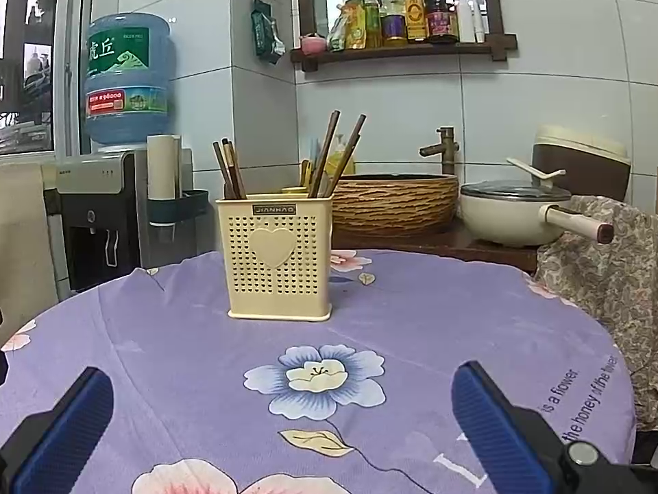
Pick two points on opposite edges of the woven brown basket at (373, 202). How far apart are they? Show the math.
True span ≈ 14.3 cm
Opposite edges: (396, 175), (396, 234)
Span in pixels = 234 − 175 = 59 px
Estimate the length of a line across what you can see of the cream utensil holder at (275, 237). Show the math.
True span ≈ 13.1 cm
Opposite edges: (224, 257), (328, 258)
Span in pixels = √((328 − 224)² + (258 − 257)²) = 104 px
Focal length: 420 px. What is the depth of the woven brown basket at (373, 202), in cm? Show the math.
Distance from the camera = focal length × true span ÷ span in pixels = 420 × 14.3 ÷ 59 = 101.8 cm
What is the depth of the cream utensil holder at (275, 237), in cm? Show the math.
Distance from the camera = focal length × true span ÷ span in pixels = 420 × 13.1 ÷ 104 = 52.9 cm
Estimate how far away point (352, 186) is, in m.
1.001
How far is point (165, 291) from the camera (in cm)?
66.2
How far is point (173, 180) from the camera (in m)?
1.037
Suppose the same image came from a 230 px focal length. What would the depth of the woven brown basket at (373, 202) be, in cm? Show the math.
Distance from the camera = focal length × true span ÷ span in pixels = 230 × 14.3 ÷ 59 = 55.7 cm
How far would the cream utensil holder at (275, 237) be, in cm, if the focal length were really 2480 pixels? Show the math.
Distance from the camera = focal length × true span ÷ span in pixels = 2480 × 13.1 ÷ 104 = 312.4 cm
